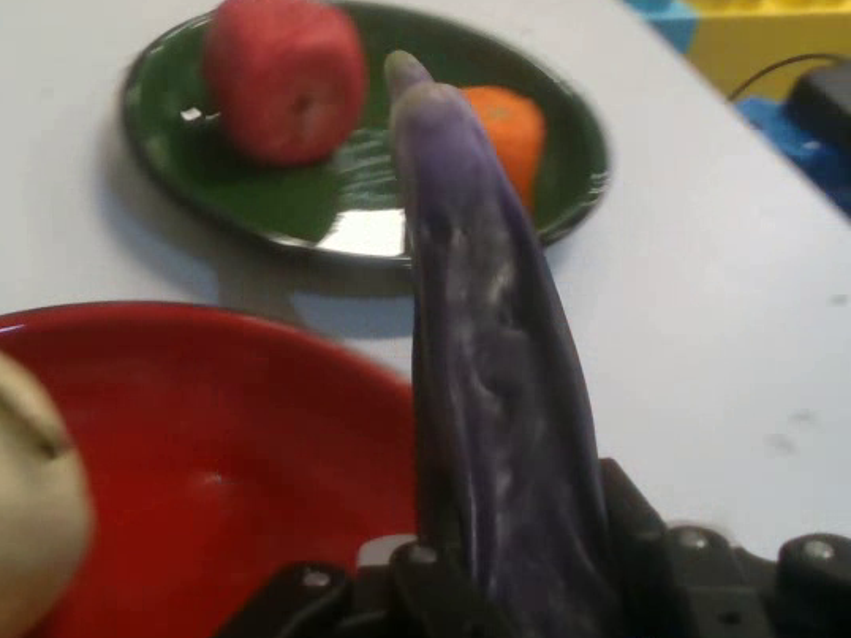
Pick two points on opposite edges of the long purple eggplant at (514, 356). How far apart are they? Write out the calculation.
Physical span ≈ 3.0 cm
Edges: (414, 371), (575, 348)
Apparent span = √((575 - 414)² + (371 - 348)²) = 163 px
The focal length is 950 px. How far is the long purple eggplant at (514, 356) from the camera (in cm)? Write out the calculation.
Distance = focal length × physical span / apparent span = 950 × 3.0 / 163 = 17.5 cm
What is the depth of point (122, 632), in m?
0.269
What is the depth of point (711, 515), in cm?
33.2
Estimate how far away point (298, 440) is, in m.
0.316
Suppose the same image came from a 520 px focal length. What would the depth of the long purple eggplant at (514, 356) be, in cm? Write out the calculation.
Distance = focal length × physical span / apparent span = 520 × 3.0 / 163 = 9.6 cm
